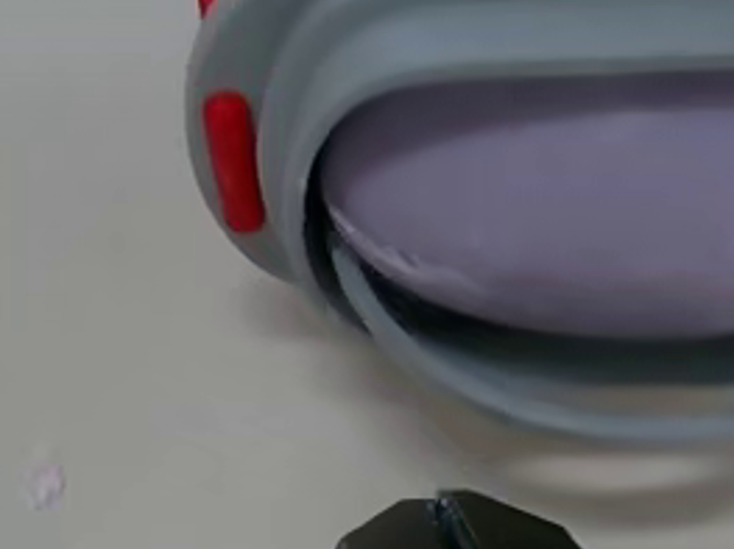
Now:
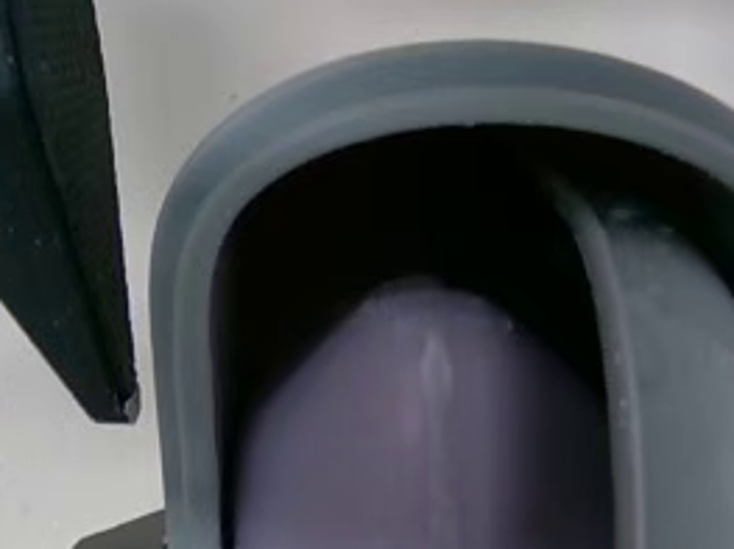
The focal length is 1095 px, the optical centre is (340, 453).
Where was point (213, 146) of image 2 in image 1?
moved
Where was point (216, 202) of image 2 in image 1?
moved
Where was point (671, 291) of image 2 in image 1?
moved
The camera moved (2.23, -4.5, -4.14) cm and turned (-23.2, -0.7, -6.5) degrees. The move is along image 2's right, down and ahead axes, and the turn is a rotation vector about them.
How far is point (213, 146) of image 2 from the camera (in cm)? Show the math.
Same point in image 1: it moved, so can't triangulate
Estimated depth: about 7.1 cm
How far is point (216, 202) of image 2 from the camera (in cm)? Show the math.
Same point in image 1: it moved, so can't triangulate
Estimated depth: about 6.8 cm
